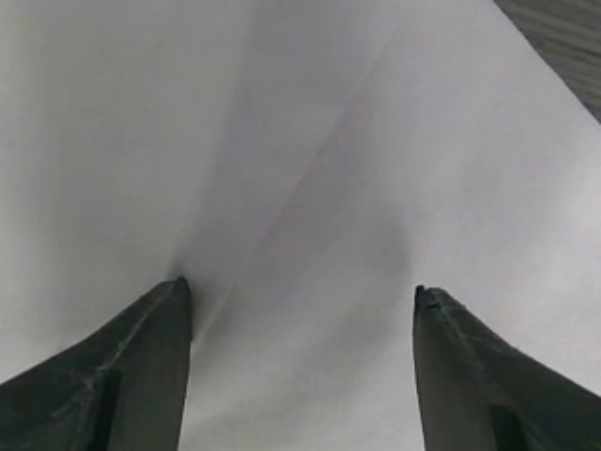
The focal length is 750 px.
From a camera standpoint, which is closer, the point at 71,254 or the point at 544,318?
the point at 71,254

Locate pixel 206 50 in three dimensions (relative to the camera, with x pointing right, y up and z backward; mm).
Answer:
(-18, 33, -139)

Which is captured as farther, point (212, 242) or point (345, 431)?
point (345, 431)

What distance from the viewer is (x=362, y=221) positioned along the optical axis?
6.30 inches

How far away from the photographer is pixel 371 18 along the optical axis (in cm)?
14.5

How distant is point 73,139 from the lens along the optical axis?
0.138 metres

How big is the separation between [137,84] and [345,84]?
4.0 centimetres

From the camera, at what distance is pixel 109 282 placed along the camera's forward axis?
15.0 cm

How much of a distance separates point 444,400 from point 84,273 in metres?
0.075

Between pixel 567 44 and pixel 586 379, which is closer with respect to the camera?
pixel 567 44

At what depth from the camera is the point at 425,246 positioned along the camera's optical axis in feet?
0.545

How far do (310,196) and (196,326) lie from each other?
0.120ft

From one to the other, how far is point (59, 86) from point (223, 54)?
0.030 metres

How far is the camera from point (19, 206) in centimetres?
14.0

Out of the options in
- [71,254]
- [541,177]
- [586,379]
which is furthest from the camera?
[586,379]

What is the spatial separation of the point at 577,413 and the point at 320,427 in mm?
100

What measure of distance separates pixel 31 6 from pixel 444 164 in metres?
0.087

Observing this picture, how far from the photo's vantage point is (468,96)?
0.156 m

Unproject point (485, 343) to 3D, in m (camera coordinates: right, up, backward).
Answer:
(0.027, -0.017, -0.109)

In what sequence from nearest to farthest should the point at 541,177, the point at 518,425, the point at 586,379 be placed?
the point at 518,425 → the point at 541,177 → the point at 586,379

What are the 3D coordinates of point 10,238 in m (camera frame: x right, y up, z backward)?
(-0.055, -0.002, -0.142)

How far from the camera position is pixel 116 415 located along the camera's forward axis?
0.094 meters

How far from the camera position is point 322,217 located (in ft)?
0.516
